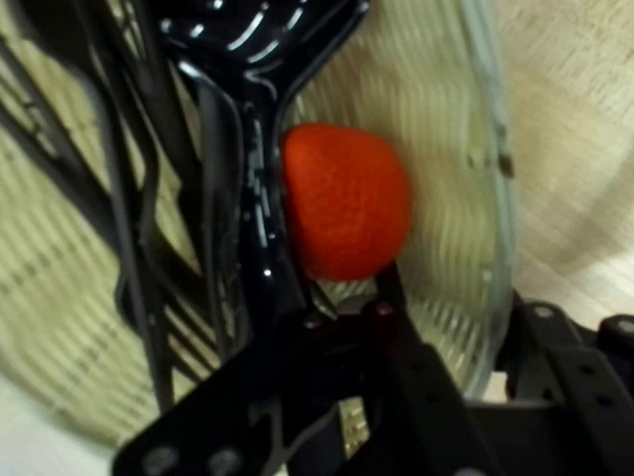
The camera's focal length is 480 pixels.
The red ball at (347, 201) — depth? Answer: ~0.134 m
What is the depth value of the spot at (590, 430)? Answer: ~0.074 m
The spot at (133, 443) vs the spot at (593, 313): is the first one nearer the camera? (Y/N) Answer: Y
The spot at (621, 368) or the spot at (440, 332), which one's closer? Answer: the spot at (621, 368)
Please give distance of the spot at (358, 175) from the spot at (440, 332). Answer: ~0.061 m
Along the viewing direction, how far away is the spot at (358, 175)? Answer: ~0.136 m
